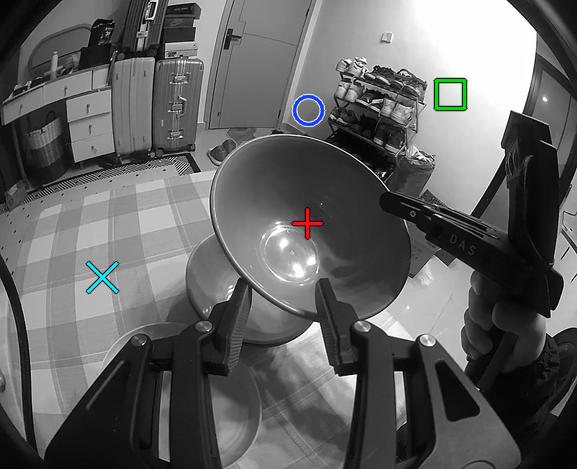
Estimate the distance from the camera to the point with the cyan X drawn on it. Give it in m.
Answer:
0.349 meters
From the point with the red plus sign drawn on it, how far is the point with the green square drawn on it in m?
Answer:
2.030 meters
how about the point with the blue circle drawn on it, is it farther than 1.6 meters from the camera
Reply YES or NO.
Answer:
YES
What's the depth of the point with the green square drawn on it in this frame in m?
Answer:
1.212 meters
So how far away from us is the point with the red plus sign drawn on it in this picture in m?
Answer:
0.223 meters
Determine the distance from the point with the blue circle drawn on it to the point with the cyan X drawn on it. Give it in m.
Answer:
2.853 meters
